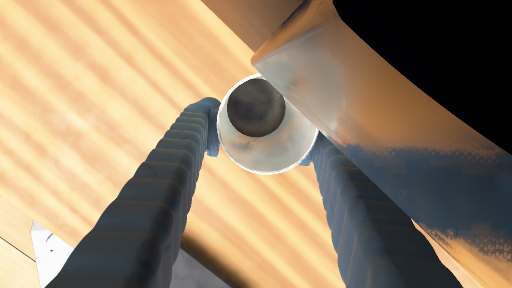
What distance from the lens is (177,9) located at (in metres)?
0.438

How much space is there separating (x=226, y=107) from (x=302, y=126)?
0.319 feet

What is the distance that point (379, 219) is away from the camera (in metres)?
0.120

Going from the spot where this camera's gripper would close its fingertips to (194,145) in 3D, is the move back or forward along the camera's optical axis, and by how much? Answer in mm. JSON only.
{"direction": "back", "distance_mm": 116}

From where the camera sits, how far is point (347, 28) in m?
0.019

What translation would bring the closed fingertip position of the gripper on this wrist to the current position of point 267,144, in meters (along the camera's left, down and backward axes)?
(-0.007, 0.013, -0.013)

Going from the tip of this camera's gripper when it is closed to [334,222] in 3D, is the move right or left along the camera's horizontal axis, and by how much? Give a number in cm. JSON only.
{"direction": "right", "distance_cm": 3.2}

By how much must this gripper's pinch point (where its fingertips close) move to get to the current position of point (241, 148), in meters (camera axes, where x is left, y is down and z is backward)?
(0.016, 0.016, 0.023)

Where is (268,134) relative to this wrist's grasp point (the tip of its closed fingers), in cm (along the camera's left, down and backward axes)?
(-0.9, 0.2, -5.3)

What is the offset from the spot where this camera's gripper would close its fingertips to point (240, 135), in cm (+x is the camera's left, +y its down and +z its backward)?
(2.0, 0.4, -3.5)

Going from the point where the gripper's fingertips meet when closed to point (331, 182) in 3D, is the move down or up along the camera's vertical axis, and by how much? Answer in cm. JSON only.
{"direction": "down", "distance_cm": 3.3}

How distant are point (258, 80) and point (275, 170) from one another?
5.48 inches

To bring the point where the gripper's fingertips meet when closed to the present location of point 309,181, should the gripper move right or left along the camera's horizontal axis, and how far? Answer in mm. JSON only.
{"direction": "right", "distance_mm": 76}

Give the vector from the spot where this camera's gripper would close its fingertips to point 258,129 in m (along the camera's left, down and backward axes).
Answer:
(0.002, -0.003, -0.051)

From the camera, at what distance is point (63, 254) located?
3.410ft

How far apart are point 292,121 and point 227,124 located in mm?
60

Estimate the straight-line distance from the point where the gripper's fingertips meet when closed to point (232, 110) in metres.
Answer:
0.058

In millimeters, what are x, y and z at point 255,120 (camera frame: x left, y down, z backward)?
(1, -25, -352)

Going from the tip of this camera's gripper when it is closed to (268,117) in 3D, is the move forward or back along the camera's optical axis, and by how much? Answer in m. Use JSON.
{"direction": "forward", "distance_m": 0.049}

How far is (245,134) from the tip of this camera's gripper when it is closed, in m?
0.053
